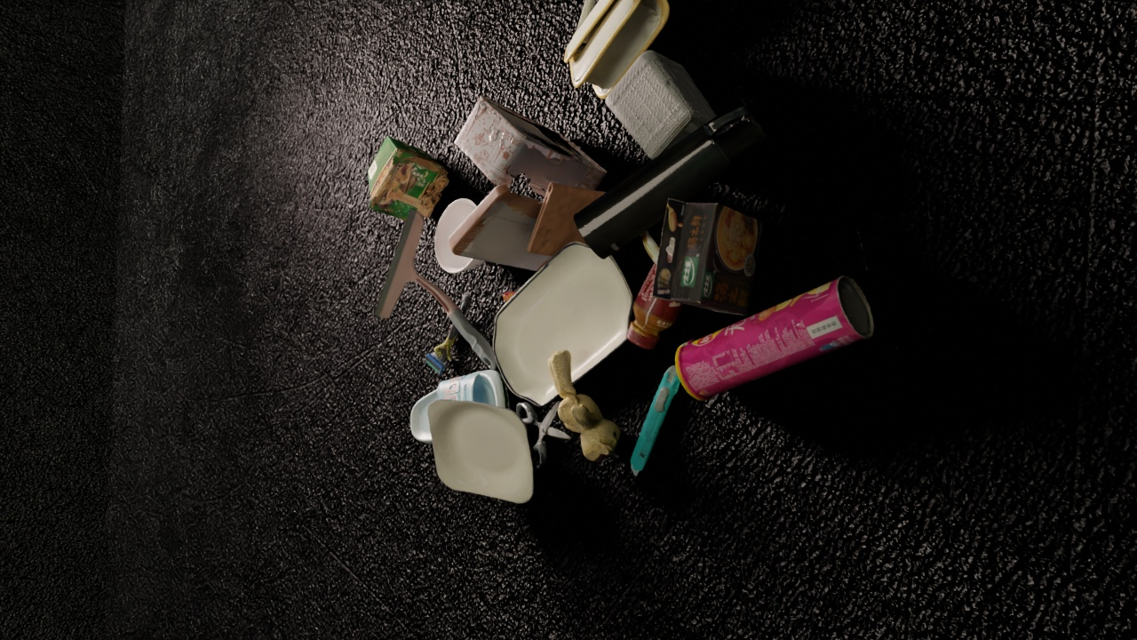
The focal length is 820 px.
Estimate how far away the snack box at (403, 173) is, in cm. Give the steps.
Edge pixels: (369, 166), (438, 201)
Actual size across the line of sight ≈ 13.4 cm
Size in the image = √((438 − 369)² + (201 − 166)²) = 77 px
Distance = focal length × actual size ÷ size in the image = 820 × 13.4 ÷ 77 = 142.7 cm
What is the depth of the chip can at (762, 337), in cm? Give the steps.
Edge pixels: (677, 374), (867, 301)
Actual size across the line of sight ≈ 22.3 cm
Size in the image = √((867 − 677)² + (374 − 301)²) = 204 px
Distance = focal length × actual size ÷ size in the image = 820 × 22.3 ÷ 204 = 89.6 cm
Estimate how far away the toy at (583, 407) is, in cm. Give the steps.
Edge pixels: (550, 359), (611, 454)
Actual size across the line of sight ≈ 14.9 cm
Size in the image = √((611 − 550)² + (454 − 359)²) = 113 px
Distance = focal length × actual size ÷ size in the image = 820 × 14.9 ÷ 113 = 108.1 cm
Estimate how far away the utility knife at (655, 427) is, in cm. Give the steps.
Edge pixels: (676, 369), (631, 471)
Actual size across the line of sight ≈ 14.1 cm
Size in the image = √((676 − 631)² + (471 − 369)²) = 111 px
Distance = focal length × actual size ÷ size in the image = 820 × 14.1 ÷ 111 = 104.2 cm
